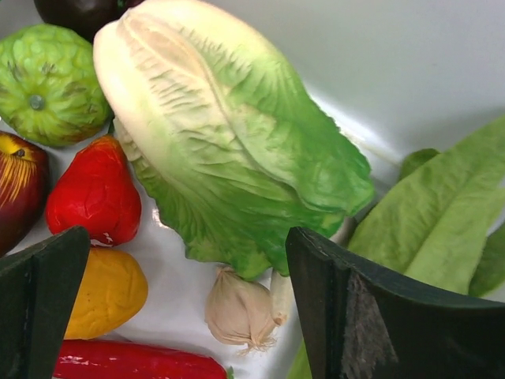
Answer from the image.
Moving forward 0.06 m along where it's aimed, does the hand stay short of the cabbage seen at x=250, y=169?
nope

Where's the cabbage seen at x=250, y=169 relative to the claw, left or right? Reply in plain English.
To grasp the cabbage seen at x=250, y=169, the jaws have to slide right.

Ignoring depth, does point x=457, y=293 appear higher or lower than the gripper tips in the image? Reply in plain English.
Point x=457, y=293 is lower in the image.

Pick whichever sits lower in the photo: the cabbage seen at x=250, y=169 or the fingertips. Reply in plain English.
In the photo, the fingertips appear lower than the cabbage seen at x=250, y=169.

